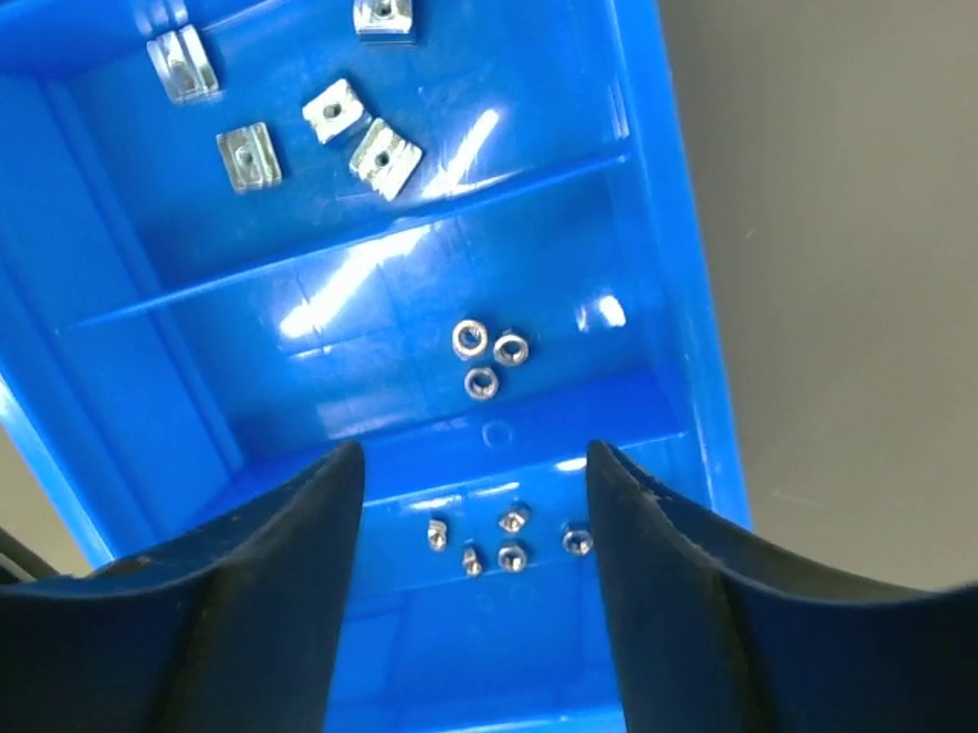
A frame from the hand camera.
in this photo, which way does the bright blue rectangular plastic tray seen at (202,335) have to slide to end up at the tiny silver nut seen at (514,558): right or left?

right

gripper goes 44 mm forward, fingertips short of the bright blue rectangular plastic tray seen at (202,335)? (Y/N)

Y.

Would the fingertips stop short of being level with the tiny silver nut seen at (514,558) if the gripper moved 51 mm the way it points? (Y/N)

N.

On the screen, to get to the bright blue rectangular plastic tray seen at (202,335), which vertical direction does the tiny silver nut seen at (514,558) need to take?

up

